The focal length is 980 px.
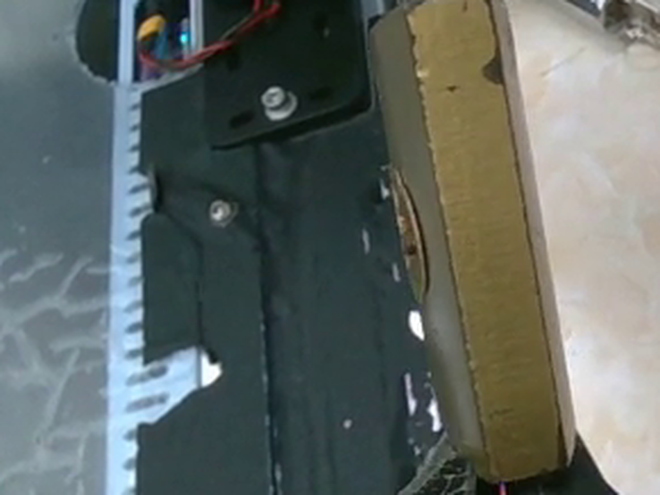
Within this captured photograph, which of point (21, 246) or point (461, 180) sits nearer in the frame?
point (461, 180)

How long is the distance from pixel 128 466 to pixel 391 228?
12.7 centimetres

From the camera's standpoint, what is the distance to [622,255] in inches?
12.82

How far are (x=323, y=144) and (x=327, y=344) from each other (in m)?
0.088

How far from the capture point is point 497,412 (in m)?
0.100

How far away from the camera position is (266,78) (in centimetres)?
42.2

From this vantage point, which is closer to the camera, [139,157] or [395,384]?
[395,384]

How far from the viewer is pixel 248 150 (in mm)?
414

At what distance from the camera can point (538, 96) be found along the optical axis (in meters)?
0.370

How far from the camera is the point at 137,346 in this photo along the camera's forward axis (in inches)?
15.56

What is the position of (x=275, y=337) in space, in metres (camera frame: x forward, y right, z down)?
(0.370, -0.018, 0.033)

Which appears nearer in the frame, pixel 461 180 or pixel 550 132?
pixel 461 180

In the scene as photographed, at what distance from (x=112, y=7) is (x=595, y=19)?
239 mm

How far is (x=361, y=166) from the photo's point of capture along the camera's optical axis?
39.1 cm

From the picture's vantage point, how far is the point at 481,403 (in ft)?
0.329

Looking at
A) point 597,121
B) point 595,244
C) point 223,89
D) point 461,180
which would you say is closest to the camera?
point 461,180

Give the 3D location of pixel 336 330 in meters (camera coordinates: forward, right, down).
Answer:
(0.362, 0.004, 0.030)

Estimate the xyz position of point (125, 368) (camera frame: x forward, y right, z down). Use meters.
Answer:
(0.392, -0.074, 0.046)

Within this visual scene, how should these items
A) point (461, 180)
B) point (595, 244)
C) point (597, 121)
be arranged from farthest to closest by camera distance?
point (597, 121)
point (595, 244)
point (461, 180)

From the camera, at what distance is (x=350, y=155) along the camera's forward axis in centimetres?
39.6

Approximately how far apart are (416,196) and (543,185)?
255 mm

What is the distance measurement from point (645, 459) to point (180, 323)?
18.4 cm

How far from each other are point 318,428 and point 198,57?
17.9 cm
